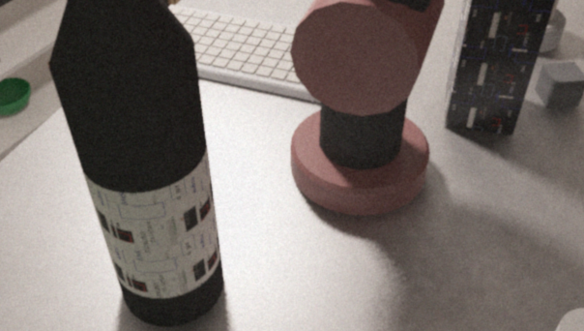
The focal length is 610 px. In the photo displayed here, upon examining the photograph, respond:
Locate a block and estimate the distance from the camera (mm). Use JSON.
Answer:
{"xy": [561, 84], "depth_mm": 676}

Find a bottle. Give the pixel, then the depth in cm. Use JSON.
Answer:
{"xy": [138, 132], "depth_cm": 35.4}

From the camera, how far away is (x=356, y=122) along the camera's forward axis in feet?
1.77

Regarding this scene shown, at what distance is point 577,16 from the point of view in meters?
0.84

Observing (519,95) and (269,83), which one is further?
(269,83)

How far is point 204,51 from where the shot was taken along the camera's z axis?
2.492 feet

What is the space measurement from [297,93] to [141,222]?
0.34 m

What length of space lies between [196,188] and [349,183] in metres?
0.19

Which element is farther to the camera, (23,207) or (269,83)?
(269,83)

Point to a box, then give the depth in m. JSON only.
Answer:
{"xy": [503, 25], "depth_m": 0.582}

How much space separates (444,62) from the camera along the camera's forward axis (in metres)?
0.77

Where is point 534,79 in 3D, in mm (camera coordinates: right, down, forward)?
(280, -99, 737)

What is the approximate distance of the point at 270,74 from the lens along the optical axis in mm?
724

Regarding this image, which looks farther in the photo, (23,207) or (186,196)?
(23,207)

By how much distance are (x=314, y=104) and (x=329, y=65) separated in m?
0.22

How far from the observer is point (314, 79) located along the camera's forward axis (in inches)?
19.78

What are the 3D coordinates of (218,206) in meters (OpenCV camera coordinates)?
(-0.071, 0.040, 0.590)

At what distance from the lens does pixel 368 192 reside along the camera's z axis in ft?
1.83

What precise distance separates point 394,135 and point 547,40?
318 mm

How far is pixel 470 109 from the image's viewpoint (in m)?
0.65
